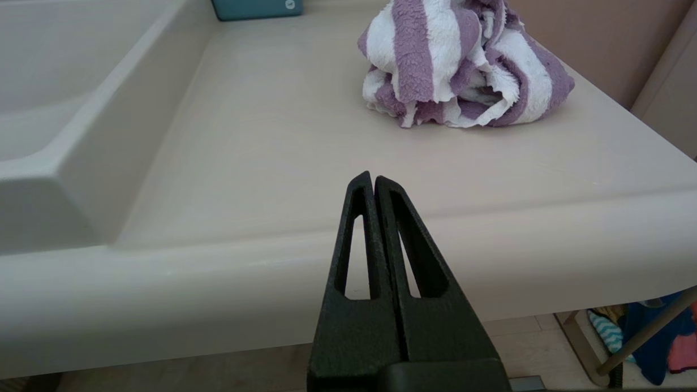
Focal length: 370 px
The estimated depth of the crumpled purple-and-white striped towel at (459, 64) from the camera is 24.2 cm.
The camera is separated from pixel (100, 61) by 41.1 cm.
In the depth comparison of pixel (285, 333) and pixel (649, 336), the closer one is pixel (285, 333).
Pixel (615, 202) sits 20.5 cm from the camera.
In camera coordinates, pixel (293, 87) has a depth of 31.9 cm.
